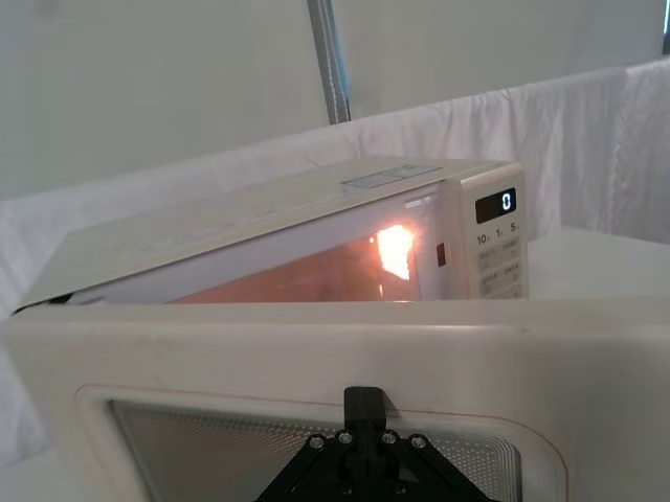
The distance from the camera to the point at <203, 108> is 81.0 centimetres.
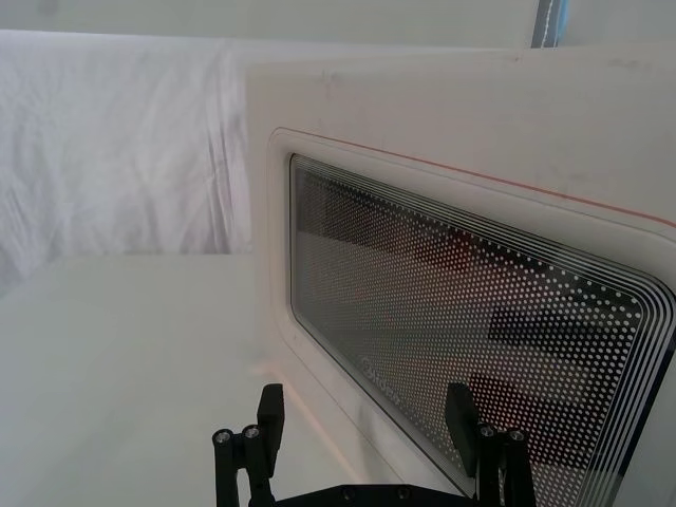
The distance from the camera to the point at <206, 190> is 64.4 centimetres.
